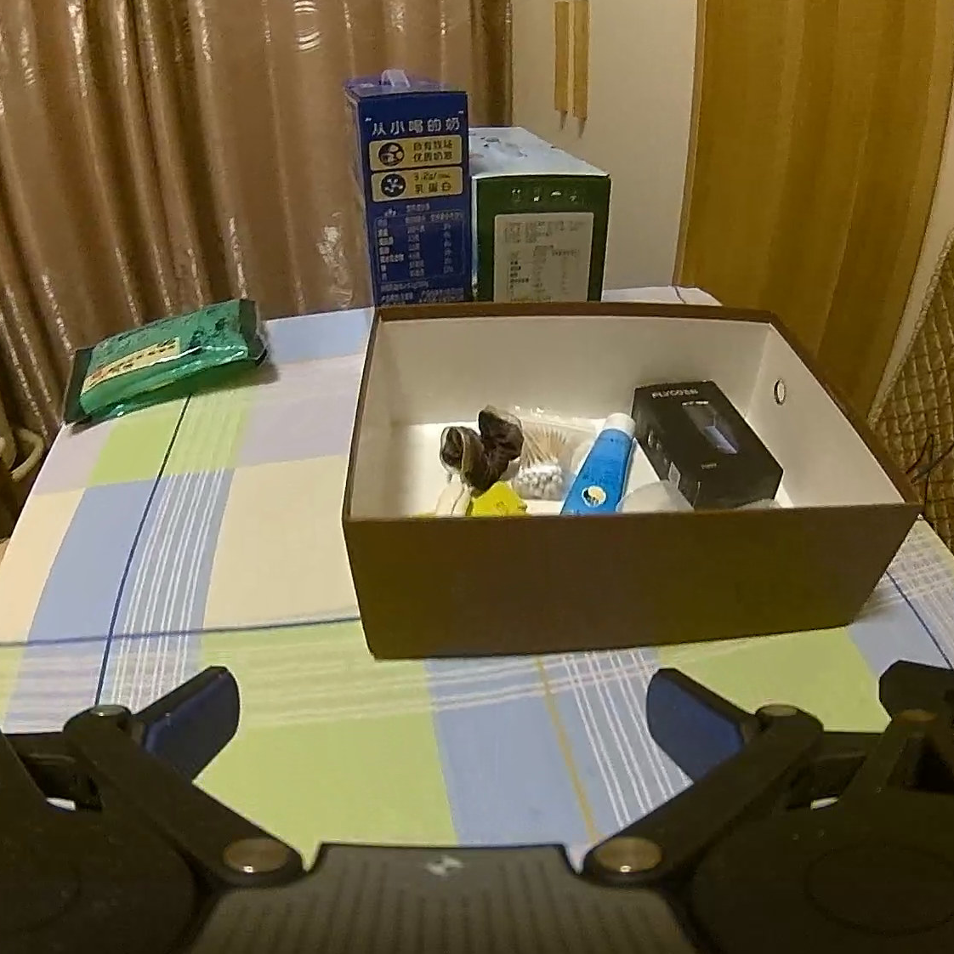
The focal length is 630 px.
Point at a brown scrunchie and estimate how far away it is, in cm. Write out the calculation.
Pixel: (485, 454)
Opposite edges: (456, 471), (509, 415)
Size in pixels = sqrt((509 - 456)^2 + (471 - 415)^2) = 77 px
Physical size ≈ 6.0 cm
Depth = focal length * physical size / size in pixels = 630 * 6.0 / 77 = 49.1 cm
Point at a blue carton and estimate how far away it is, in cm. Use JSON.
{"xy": [409, 167], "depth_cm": 47.5}
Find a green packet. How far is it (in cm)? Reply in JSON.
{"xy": [168, 359], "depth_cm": 58.5}
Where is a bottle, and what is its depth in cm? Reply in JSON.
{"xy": [599, 485], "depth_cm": 47.7}
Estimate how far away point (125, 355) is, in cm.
60.4
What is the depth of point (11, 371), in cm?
139.8
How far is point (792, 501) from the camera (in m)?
0.475
